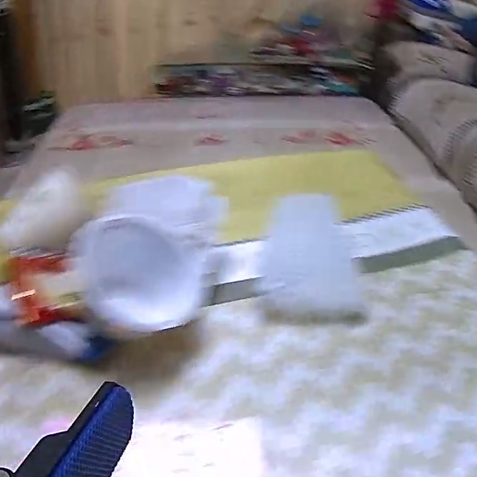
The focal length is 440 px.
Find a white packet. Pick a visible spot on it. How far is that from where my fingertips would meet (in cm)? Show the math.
Where the fingertips would meet: pixel (303, 383), depth ≈ 13.1 cm
White packet: pixel (309, 263), depth ≈ 35.7 cm
Forward = object depth − fingertip depth = 35.7 − 13.1 = 22.6 cm
Right of the fingertips ≈ 0.5 cm
Down from the fingertips ≈ -3.9 cm
Total distance = √(forward² + right² + down²) = √(22.6² + 0.5² + (-3.9)²) = 22.9 cm
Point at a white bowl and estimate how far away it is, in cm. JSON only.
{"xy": [142, 280], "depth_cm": 29.4}
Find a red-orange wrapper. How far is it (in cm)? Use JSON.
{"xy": [38, 287], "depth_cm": 28.0}
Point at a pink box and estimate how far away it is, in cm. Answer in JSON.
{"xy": [184, 473], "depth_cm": 19.7}
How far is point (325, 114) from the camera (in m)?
2.180
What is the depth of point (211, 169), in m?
0.457
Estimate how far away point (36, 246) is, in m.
0.313
